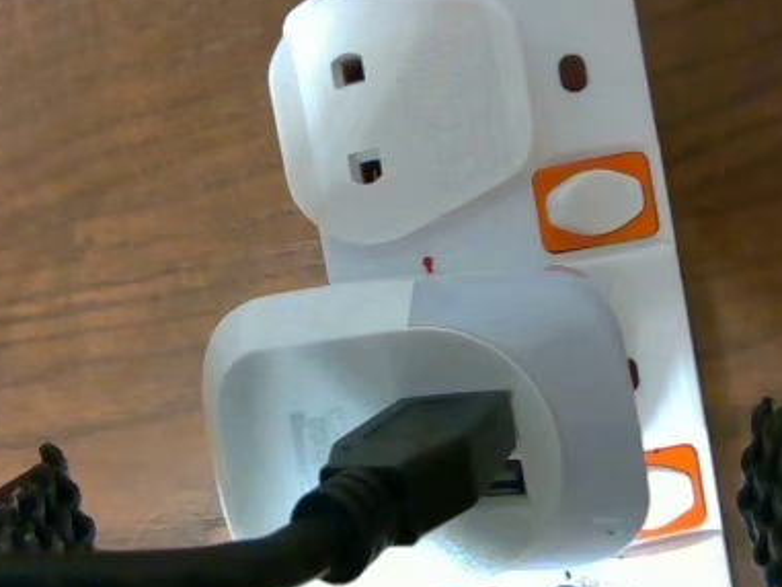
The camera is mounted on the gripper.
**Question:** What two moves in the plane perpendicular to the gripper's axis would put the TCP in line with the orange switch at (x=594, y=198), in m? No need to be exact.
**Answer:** right: 0.04 / up: 0.03

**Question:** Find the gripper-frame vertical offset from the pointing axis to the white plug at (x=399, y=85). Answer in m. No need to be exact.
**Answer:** up: 0.05

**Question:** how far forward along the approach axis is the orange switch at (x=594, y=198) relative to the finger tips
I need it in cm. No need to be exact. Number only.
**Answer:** 4

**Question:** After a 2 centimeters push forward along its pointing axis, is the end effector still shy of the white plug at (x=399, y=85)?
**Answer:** yes

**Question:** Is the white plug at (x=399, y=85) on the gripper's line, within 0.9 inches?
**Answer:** no

